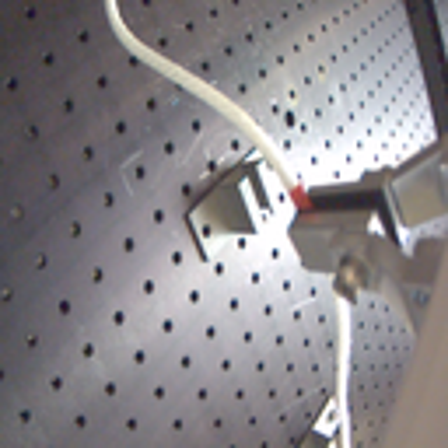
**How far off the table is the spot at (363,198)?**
Roughly 14.7 centimeters

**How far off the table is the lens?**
Roughly 21.7 centimeters

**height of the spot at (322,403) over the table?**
Roughly 0.0 centimeters

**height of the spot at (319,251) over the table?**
Roughly 13.4 centimeters

